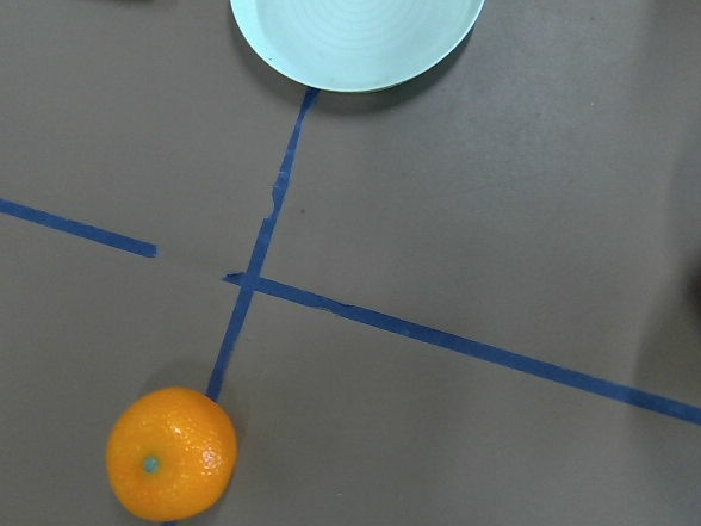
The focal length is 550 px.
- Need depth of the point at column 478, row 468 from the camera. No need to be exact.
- Around 35 centimeters.
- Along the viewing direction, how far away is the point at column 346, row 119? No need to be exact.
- Around 39 centimeters.
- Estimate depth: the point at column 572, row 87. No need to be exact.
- Roughly 37 centimeters.
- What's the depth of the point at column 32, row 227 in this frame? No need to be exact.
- 40 centimeters from the camera.
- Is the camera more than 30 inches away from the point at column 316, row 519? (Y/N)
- N.
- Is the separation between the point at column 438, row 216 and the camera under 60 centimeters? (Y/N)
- Y.
